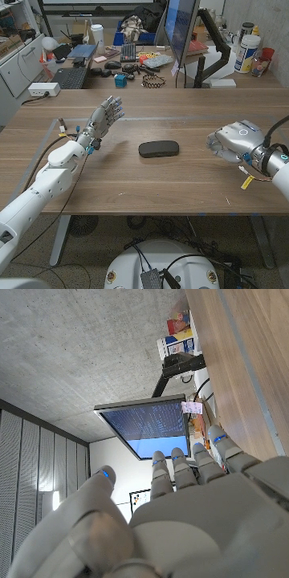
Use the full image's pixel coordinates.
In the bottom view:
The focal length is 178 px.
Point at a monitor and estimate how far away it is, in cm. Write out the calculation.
Position in the image: (148, 425)
Endpoints: (113, 431), (186, 425)
Size in the image = sqrt((186 - 113)^2 + (431 - 425)^2) = 73 px
Physical size ≈ 35.4 cm
Distance from the camera = focal length * physical size / size in the image = 178 * 35.4 / 73 = 86.3 cm
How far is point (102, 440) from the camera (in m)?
2.639
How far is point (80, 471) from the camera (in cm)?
236.8
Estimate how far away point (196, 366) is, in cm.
66.3
